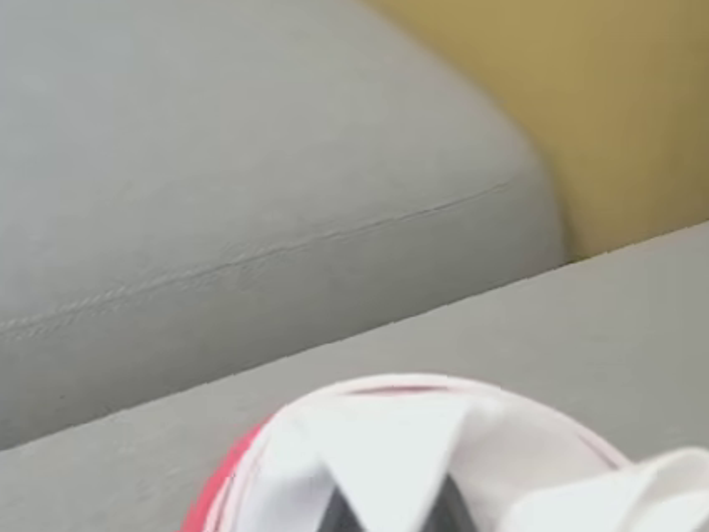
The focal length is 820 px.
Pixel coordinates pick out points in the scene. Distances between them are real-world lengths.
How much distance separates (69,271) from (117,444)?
0.160m

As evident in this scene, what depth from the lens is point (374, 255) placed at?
529 millimetres

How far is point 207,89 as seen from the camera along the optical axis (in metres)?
0.597

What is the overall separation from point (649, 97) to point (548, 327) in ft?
0.856

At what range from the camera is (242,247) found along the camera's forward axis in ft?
1.635

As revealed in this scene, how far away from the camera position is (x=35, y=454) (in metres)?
0.339

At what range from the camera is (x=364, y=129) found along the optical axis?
22.91 inches

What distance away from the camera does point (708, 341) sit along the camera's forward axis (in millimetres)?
376

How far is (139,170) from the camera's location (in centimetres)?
52.2

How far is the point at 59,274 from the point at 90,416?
80 mm

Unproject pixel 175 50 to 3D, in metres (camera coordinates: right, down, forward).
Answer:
(-0.129, -0.153, 0.636)

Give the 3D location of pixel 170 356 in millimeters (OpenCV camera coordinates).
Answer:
(-106, 53, 477)

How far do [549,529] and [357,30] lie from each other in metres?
0.668

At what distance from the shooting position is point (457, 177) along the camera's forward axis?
0.570m

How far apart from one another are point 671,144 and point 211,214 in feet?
1.055

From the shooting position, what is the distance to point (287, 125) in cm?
57.2

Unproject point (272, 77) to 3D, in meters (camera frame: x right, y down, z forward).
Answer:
(-0.058, -0.131, 0.619)
